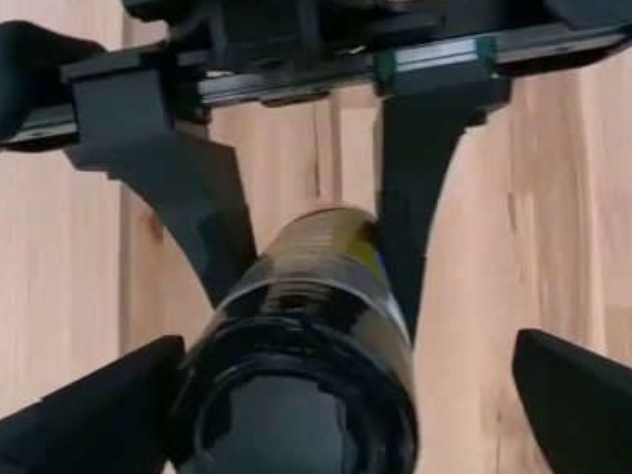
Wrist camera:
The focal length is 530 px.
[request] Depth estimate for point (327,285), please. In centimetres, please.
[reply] Estimated at 9.9 cm.
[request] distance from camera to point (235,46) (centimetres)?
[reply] Approximately 11.3 cm.
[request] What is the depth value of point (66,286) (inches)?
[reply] Roughly 9.3 in from the viewpoint.
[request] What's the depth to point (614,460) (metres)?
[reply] The camera is 0.077 m from point (614,460).
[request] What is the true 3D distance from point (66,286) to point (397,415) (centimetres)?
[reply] Best guess: 19.9 cm.
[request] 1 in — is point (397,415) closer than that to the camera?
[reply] no
